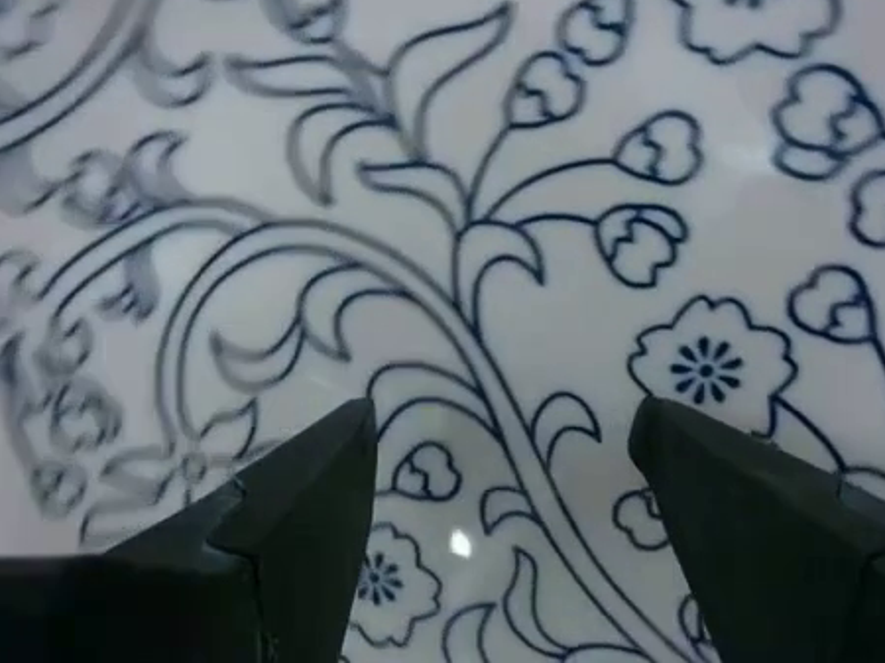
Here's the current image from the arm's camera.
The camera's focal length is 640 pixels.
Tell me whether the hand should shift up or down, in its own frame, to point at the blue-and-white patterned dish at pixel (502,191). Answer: Up
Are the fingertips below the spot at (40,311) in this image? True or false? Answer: True
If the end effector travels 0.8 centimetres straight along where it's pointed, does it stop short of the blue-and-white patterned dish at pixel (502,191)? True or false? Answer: True
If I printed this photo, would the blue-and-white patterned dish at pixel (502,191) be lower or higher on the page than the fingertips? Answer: Higher
